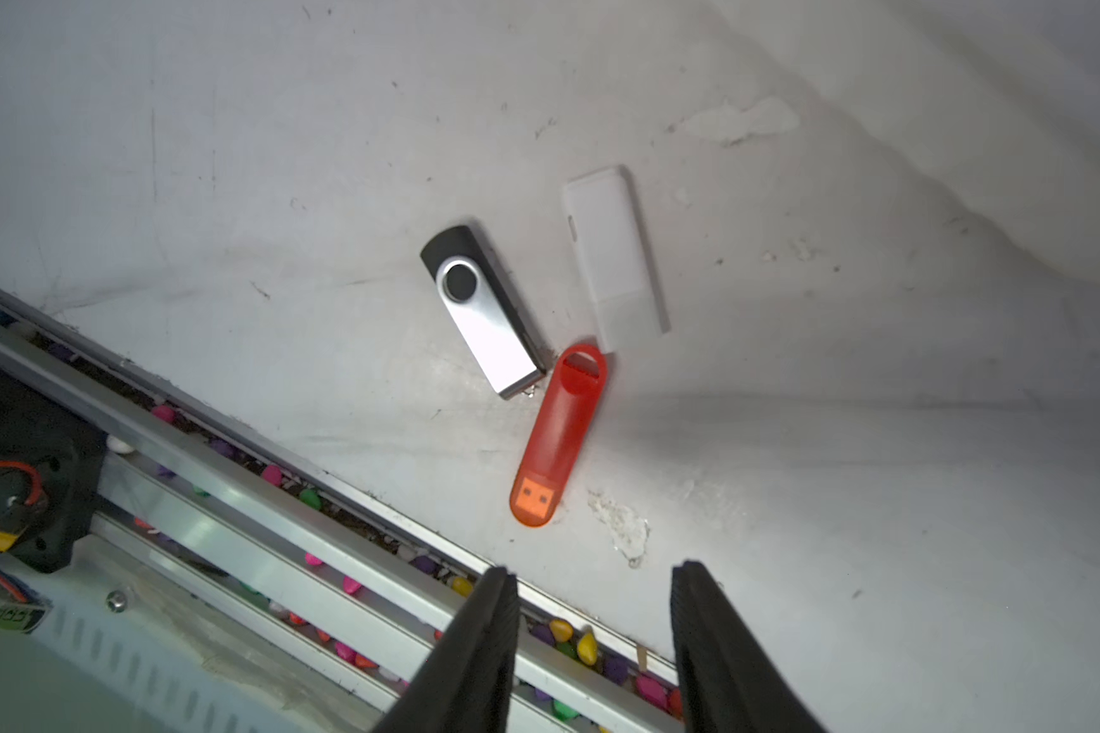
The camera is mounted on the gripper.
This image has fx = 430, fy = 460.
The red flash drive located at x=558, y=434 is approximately 1.7 centimeters in width.
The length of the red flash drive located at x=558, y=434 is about 6.4 centimeters.
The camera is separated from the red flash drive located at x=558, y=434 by 14.2 centimeters.
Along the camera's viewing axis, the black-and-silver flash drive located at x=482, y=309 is 13.8 centimeters out.
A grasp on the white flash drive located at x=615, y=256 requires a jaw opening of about 2.3 centimeters.
